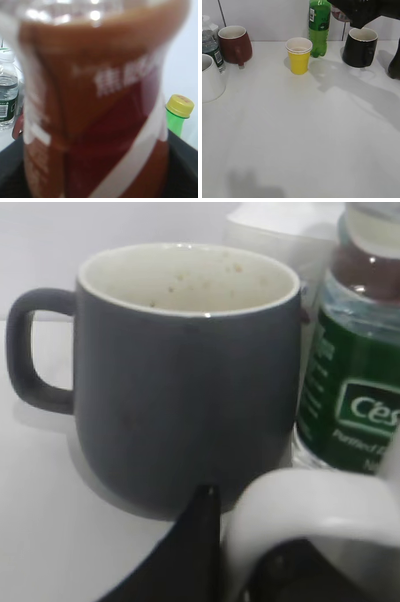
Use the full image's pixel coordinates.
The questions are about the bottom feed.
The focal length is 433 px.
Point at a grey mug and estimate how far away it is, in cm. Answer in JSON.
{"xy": [180, 379], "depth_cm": 12.9}
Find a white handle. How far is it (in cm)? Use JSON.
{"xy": [319, 506], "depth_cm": 7.6}
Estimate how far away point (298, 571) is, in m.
0.076
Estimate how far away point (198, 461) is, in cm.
14.5
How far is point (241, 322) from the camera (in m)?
0.127
